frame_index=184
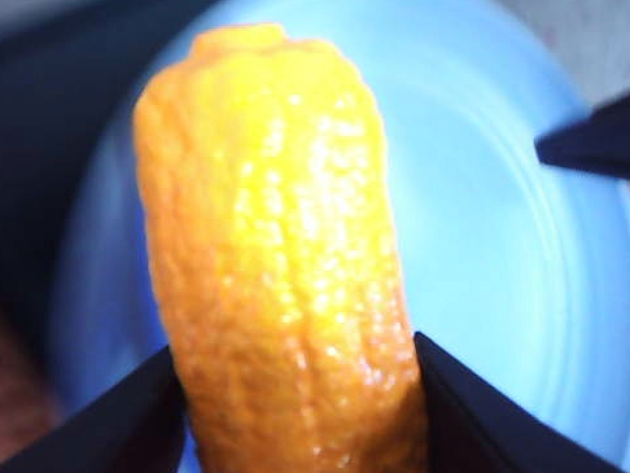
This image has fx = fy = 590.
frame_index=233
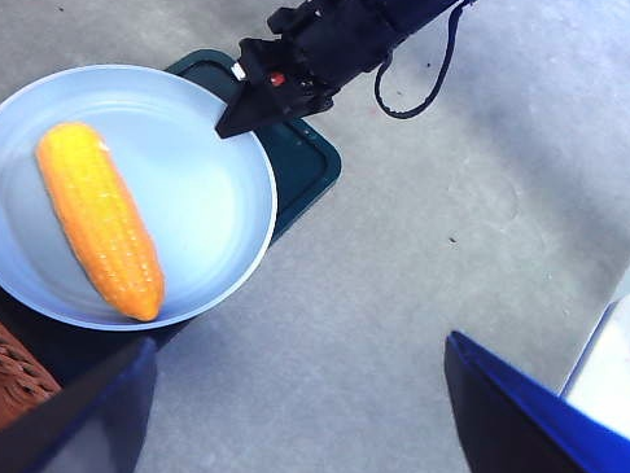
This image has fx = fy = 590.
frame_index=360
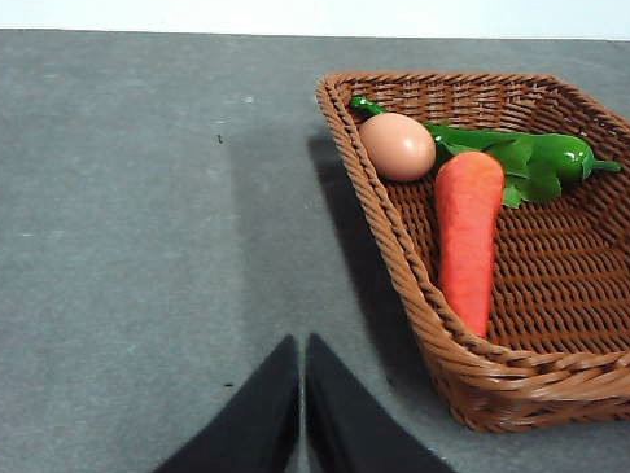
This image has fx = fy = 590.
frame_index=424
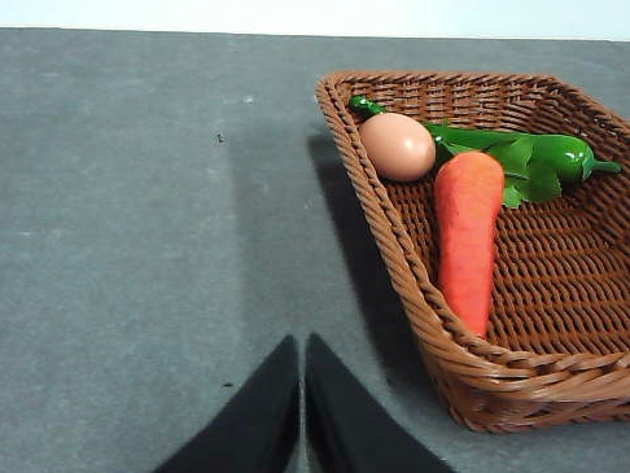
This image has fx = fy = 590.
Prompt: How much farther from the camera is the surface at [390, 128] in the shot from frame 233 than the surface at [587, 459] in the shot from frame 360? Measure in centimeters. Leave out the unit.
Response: 27.3

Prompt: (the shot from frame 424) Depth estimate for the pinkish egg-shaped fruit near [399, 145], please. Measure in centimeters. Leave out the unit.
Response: 38.8

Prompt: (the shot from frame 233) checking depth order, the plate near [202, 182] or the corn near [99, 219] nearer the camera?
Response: corn

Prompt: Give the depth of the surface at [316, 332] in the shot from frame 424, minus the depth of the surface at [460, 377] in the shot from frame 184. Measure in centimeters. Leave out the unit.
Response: 20.3

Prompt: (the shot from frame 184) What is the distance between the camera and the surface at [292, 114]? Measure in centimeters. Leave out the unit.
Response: 9.1

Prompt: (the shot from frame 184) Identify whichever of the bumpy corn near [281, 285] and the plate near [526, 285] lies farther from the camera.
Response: plate

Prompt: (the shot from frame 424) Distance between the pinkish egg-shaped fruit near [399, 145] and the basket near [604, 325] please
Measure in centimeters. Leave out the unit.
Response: 16.1

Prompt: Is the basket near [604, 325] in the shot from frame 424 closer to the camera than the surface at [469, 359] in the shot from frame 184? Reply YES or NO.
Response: NO.

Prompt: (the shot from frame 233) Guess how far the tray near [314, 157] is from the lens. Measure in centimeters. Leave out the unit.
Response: 48.7

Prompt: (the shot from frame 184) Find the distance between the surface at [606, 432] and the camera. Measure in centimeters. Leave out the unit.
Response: 27.2

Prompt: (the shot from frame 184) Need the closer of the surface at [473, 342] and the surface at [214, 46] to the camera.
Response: surface at [214, 46]

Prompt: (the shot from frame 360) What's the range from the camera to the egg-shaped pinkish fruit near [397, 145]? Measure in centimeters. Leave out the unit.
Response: 38.9

